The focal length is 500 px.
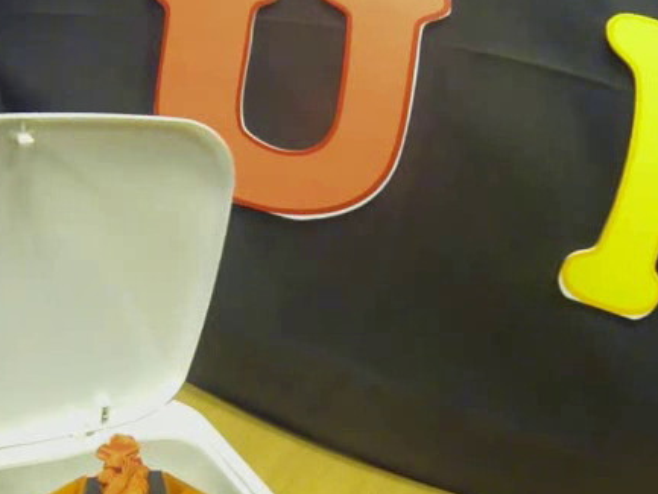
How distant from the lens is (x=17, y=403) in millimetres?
198

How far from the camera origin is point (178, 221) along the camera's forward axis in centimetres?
21.9

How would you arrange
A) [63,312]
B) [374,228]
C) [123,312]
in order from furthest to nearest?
[374,228]
[123,312]
[63,312]

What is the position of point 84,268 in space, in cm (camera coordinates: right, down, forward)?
(-10.8, 1.1, 19.6)

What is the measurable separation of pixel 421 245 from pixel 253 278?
19.9cm

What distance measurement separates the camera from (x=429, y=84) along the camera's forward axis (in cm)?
44.2

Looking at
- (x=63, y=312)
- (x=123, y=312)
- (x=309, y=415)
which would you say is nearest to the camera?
(x=63, y=312)

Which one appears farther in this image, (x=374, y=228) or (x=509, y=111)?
(x=374, y=228)

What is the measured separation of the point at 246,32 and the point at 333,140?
16.7 centimetres

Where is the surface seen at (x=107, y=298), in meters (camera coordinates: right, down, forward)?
(-0.104, 0.028, 0.210)

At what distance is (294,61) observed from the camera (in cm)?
48.3

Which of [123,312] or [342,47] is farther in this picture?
[342,47]

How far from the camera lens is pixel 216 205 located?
0.752ft

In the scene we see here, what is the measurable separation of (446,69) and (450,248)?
0.623 ft

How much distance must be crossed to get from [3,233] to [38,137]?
48 mm

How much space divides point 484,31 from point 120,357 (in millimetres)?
443

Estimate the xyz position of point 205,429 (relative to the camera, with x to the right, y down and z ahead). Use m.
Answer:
(-0.066, 0.122, 0.262)

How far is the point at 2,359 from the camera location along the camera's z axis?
0.183 m

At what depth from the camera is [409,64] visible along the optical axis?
1.461 feet

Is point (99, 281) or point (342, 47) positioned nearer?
point (99, 281)

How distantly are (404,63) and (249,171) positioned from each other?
0.704ft

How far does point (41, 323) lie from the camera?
191 millimetres

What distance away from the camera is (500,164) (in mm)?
434
